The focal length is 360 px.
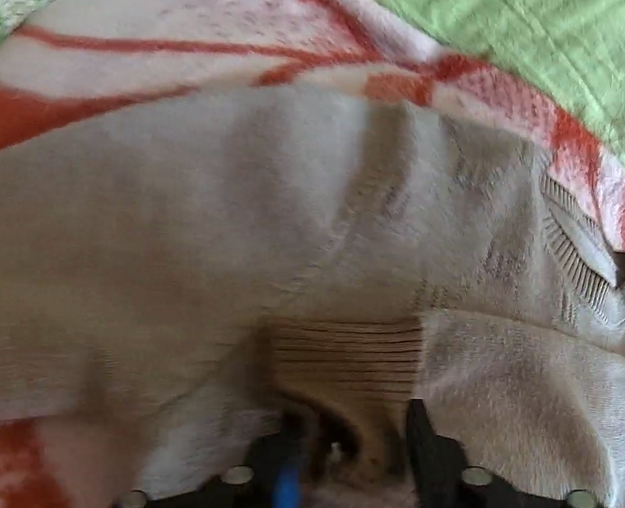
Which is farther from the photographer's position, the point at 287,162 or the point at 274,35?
the point at 274,35

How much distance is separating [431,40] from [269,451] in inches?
12.67

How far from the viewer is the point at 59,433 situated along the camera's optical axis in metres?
0.098

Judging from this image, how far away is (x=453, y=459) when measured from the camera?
0.075m

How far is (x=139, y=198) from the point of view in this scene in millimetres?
147

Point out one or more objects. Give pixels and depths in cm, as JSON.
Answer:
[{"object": "brown ribbed cuff", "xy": [346, 359], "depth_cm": 12.1}, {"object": "small beige knit sweater", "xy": [143, 274], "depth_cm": 13.5}]

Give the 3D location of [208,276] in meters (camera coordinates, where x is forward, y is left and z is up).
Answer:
(0.141, 0.042, -0.008)

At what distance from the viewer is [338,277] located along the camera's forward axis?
0.154 meters

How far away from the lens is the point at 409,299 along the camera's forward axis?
159mm

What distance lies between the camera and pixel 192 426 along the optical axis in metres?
0.115

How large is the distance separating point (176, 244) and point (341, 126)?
0.103m

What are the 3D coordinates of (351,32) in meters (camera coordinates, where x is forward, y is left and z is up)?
(0.269, -0.027, 0.195)

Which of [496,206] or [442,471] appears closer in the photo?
[442,471]

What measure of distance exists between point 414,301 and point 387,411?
62 millimetres

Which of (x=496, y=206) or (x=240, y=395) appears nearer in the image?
(x=240, y=395)

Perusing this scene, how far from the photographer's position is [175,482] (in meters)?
0.102

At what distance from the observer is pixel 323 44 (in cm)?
24.9

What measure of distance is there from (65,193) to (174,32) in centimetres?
15.0
